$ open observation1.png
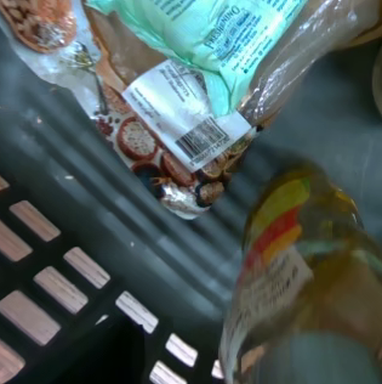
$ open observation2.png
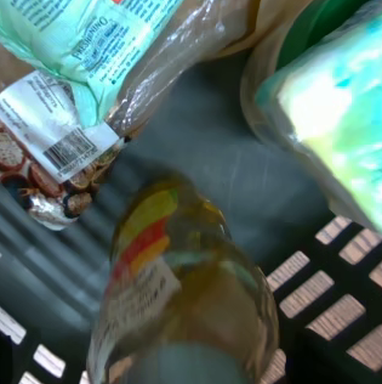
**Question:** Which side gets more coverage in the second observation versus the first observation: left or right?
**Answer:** right

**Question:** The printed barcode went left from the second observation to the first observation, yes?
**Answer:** no

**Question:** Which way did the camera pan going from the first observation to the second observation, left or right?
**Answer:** right

